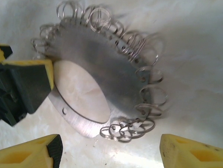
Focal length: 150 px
how much farther point (97, 52) is than point (170, 18)	4.0 centimetres
estimated depth of point (81, 10)	17.6 centimetres
point (5, 39) compared to point (78, 41), nearer	point (78, 41)
Distance (point (114, 127), point (81, 10))	14.0 centimetres
point (168, 92) distance from lens	11.9 centimetres
measured depth of point (114, 127)	14.6 centimetres
